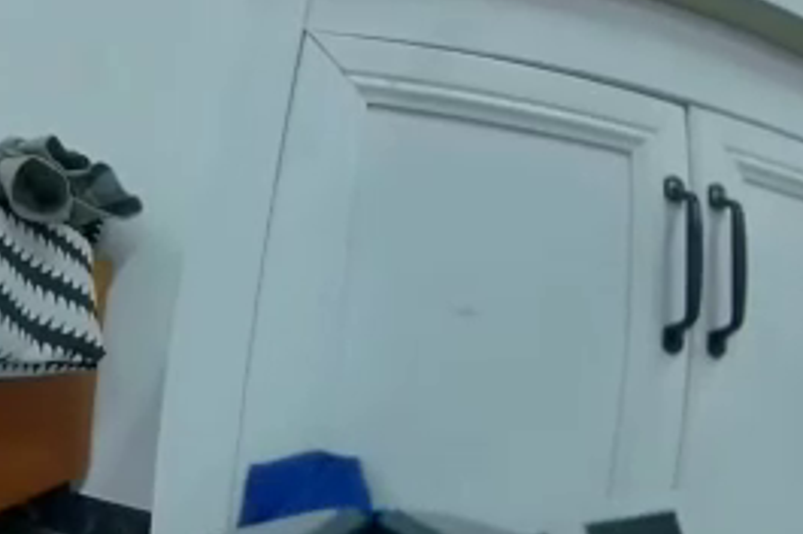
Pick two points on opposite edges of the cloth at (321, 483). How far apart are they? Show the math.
Actual span ≈ 6.8 cm
Endpoints: (243, 494), (366, 478)
Apparent span = √((366 - 243)² + (494 - 478)²) = 124 px
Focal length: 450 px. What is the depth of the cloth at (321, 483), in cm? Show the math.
Distance from the camera = focal length · actual span / apparent span = 450 · 6.8 / 124 = 24.7 cm
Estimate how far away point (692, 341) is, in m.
0.27
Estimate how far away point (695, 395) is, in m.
0.26
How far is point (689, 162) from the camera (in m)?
0.28
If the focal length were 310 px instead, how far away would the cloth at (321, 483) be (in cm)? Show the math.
Distance from the camera = focal length · actual span / apparent span = 310 · 6.8 / 124 = 17.0 cm
